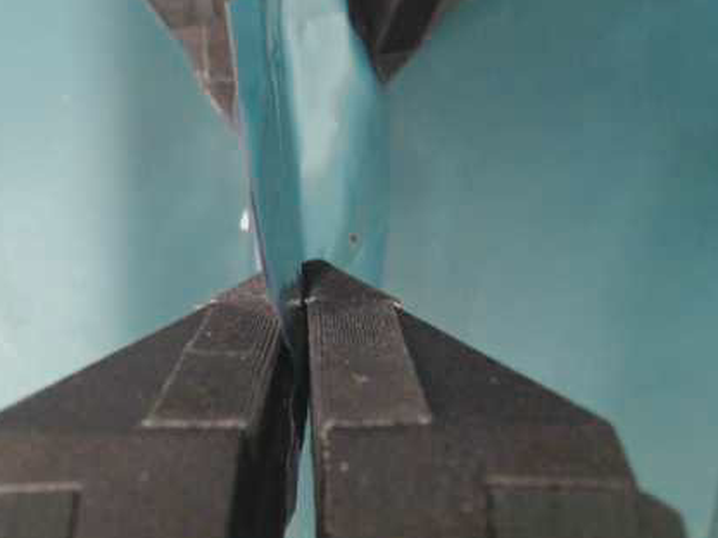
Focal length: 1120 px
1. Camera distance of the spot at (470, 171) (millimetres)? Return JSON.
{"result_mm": 314}
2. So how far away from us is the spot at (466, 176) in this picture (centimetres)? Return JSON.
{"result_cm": 31.4}
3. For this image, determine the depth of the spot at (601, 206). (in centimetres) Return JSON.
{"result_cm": 32.1}
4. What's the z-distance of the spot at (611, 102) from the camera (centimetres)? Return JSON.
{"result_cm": 30.7}
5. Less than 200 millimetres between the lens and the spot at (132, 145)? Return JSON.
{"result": false}
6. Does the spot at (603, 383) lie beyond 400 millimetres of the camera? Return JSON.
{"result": false}
